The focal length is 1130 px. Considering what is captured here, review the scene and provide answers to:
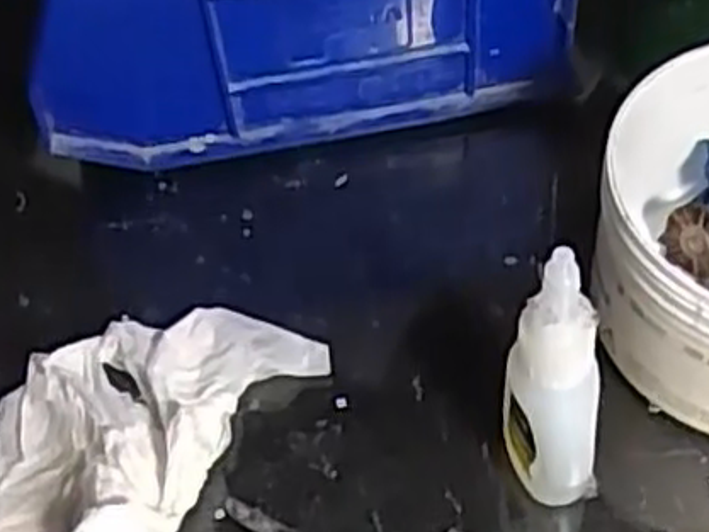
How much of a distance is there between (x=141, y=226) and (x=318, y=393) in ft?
0.277

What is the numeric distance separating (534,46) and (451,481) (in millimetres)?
142

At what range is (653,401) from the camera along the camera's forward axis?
294mm

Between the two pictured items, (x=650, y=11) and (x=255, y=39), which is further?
(x=650, y=11)

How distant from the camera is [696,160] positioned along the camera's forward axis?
32.8 centimetres

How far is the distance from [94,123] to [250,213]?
0.055m

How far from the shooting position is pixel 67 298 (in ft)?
1.119

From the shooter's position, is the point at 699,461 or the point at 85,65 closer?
the point at 699,461

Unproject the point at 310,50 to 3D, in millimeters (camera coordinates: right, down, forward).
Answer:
(-13, -64, 336)

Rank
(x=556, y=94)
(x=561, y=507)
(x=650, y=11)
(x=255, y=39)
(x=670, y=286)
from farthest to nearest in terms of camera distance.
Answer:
(x=650, y=11), (x=556, y=94), (x=255, y=39), (x=561, y=507), (x=670, y=286)

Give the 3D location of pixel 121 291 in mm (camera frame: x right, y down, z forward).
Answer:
(-70, 8, 346)

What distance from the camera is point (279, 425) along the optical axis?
1.015 ft

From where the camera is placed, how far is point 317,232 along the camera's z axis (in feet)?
1.218

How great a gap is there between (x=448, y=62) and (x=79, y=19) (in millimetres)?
111

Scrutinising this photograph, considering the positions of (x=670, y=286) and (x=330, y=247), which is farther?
(x=330, y=247)

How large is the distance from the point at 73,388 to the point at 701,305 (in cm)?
16.1

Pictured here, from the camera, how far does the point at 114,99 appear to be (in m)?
0.345

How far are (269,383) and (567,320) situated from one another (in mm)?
105

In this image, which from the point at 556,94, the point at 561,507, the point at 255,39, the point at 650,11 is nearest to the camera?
the point at 561,507

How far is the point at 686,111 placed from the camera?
12.06 inches

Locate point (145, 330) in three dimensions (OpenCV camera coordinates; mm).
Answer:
(-58, 18, 319)

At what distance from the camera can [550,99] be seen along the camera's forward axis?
36.7 cm

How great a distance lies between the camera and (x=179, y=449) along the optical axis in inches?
11.34
